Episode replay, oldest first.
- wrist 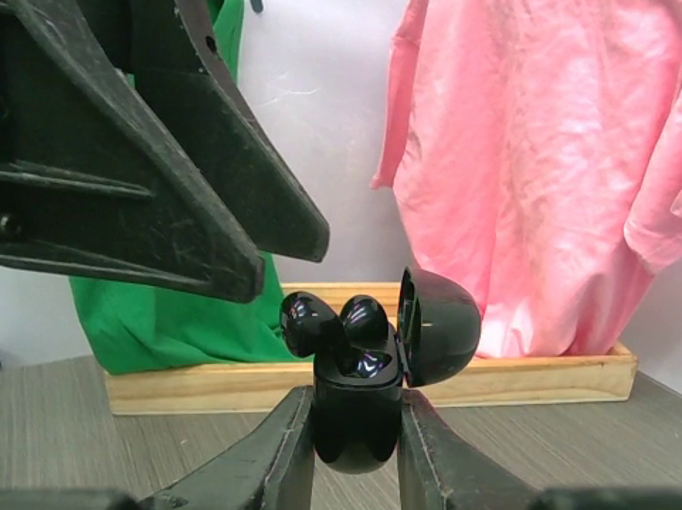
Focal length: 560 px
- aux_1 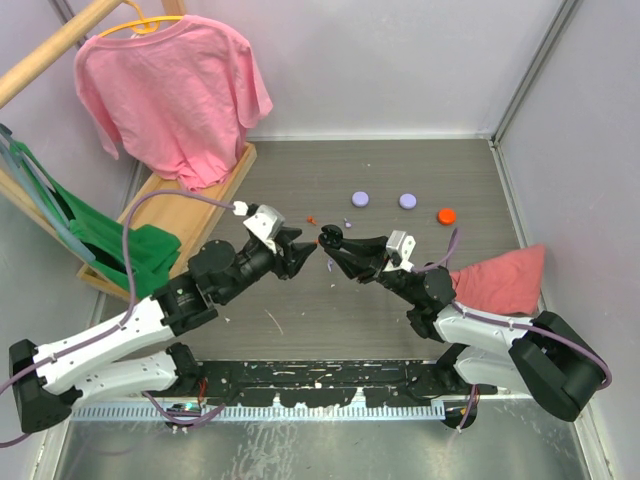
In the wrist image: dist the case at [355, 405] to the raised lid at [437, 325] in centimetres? 2.5 cm
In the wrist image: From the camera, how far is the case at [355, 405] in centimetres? 11.9 cm
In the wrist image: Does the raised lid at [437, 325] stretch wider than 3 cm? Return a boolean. False
